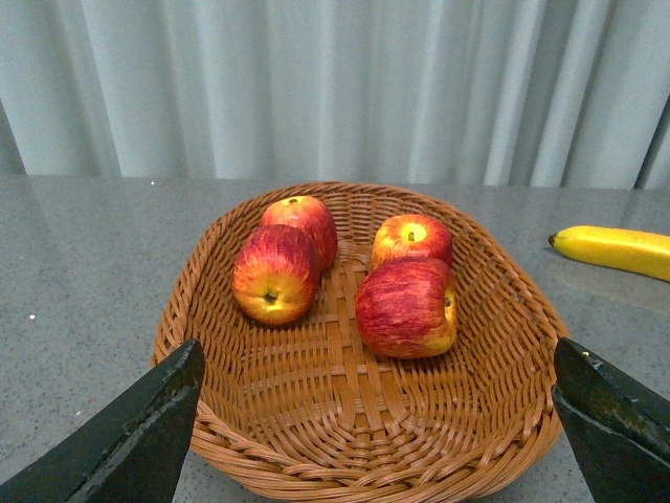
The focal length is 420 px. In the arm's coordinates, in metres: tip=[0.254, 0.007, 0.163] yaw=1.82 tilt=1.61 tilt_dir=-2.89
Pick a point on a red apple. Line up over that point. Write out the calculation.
Red apple: at (304, 212)
Spot straight below the gripper: below the image
Error right in the image ≈ -0.034 m
Error up in the image ≈ 0.252 m
Image right, in the arm's axes = (cos(yaw), sin(yaw)) = (cos(1.82), sin(1.82)) = (-0.247, 0.969)
Image up, in the arm's axes = (-sin(yaw), cos(yaw)) = (-0.969, -0.247)
Move = error right * image right + error up * image up = -0.034 * (-0.247, 0.969) + 0.252 * (-0.969, -0.247) = (-0.236, -0.095) m
Target = tip + move = (0.254, 0.007) + (-0.236, -0.095) = (0.018, -0.088) m
Distance to move = sqrt((-0.236)^2 + (-0.095)^2) = 0.254 m
Lined up already (within 0.02 m)? 0.254 >= 0.02, so no
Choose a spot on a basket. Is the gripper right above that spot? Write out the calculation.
Basket: at (308, 418)
Spot straight below the gripper: below the image
Error right in the image ≈ -0.021 m
Error up in the image ≈ 0.095 m
Image right, in the arm's axes = (cos(yaw), sin(yaw)) = (cos(1.82), sin(1.82)) = (-0.247, 0.969)
Image up, in the arm's axes = (-sin(yaw), cos(yaw)) = (-0.969, -0.247)
Move = error right * image right + error up * image up = -0.021 * (-0.247, 0.969) + 0.095 * (-0.969, -0.247) = (-0.087, -0.044) m
Target = tip + move = (0.254, 0.007) + (-0.087, -0.044) = (0.167, -0.037) m
Distance to move = sqrt((-0.087)^2 + (-0.044)^2) = 0.097 m
Lined up (within 0.02 m)? 0.097 >= 0.02, so no
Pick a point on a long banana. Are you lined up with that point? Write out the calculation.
Long banana: at (639, 252)
Spot straight below the gripper: below the image
Error right in the image ≈ 0.296 m
Error up in the image ≈ 0.287 m
Image right, in the arm's axes = (cos(yaw), sin(yaw)) = (cos(1.82), sin(1.82)) = (-0.247, 0.969)
Image up, in the arm's axes = (-sin(yaw), cos(yaw)) = (-0.969, -0.247)
Move = error right * image right + error up * image up = 0.296 * (-0.247, 0.969) + 0.287 * (-0.969, -0.247) = (-0.351, 0.216) m
Target = tip + move = (0.254, 0.007) + (-0.351, 0.216) = (-0.097, 0.223) m
Distance to move = sqrt((-0.351)^2 + 0.216^2) = 0.412 m
Lined up (within 0.02 m)? 0.412 >= 0.02, so no
